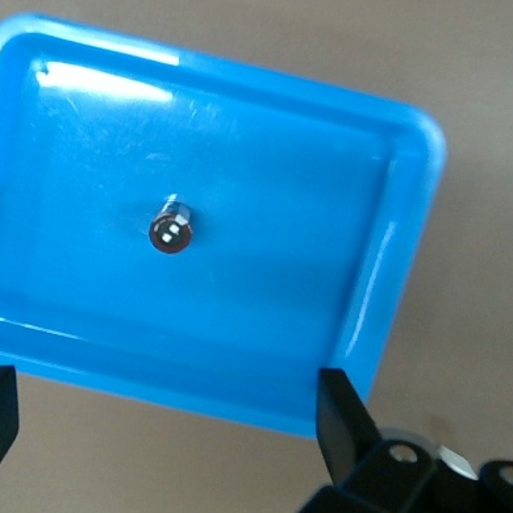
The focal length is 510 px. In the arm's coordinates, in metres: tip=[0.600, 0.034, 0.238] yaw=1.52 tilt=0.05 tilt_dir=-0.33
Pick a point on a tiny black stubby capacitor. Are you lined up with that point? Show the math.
Tiny black stubby capacitor: at (170, 232)
Going straight down, the gripper lands at: (190, 241)
Error right in the image ≈ -0.013 m
Error up in the image ≈ 0.016 m
Image right, in the arm's axes = (cos(yaw), sin(yaw)) = (cos(1.52), sin(1.52)) = (0.051, 0.999)
Image up, in the arm's axes = (-sin(yaw), cos(yaw)) = (-0.999, 0.051)
Move = error right × image right + error up × image up = -0.013 × (0.051, 0.999) + 0.016 × (-0.999, 0.051) = (-0.017, -0.012) m
Goal = tip + move = (0.600, 0.034) + (-0.017, -0.012) = (0.583, 0.022) m
Length of the move = √((-0.017)² + (-0.012)²) = 0.021 m
Lined up (within 0.02 m)? 0.021 ≥ 0.02, so no
